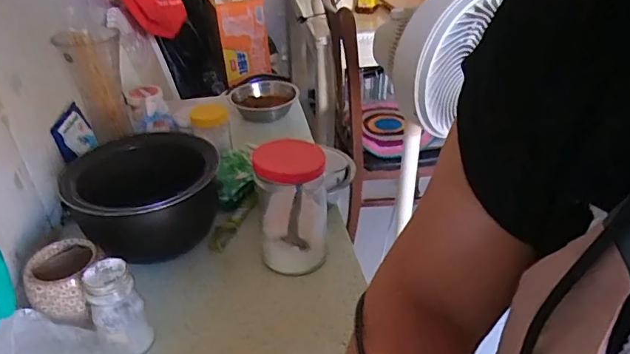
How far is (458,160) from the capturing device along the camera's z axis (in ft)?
0.920

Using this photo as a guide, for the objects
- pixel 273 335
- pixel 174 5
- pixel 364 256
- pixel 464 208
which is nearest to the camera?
pixel 464 208

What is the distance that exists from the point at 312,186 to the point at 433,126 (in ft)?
1.181

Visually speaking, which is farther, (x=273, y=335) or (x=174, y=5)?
(x=174, y=5)

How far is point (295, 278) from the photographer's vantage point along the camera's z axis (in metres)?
0.675

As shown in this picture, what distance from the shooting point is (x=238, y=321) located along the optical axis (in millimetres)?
614

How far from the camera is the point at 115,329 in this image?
1.737ft

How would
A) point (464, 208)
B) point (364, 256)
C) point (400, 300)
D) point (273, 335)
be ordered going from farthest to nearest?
point (364, 256) > point (273, 335) > point (400, 300) > point (464, 208)

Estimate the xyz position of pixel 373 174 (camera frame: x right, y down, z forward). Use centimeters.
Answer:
(19.8, -0.8, 165.5)

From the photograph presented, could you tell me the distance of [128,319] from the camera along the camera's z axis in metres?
0.531

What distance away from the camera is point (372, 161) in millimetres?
1631

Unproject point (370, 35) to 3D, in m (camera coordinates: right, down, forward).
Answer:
(0.199, -0.507, 1.764)

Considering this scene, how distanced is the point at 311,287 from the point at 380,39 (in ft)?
1.924

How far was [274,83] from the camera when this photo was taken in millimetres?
1195

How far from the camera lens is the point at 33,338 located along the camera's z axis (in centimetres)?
51.8

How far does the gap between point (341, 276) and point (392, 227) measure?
569mm

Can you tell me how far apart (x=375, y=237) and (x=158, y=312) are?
145.1 cm

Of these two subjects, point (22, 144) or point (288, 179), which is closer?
point (288, 179)

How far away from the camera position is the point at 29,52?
742 millimetres

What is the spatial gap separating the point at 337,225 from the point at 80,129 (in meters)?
0.509

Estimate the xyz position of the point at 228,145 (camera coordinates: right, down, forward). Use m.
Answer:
(-0.173, -0.061, 0.950)

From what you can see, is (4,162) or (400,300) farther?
(4,162)

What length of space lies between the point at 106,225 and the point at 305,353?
0.340 metres
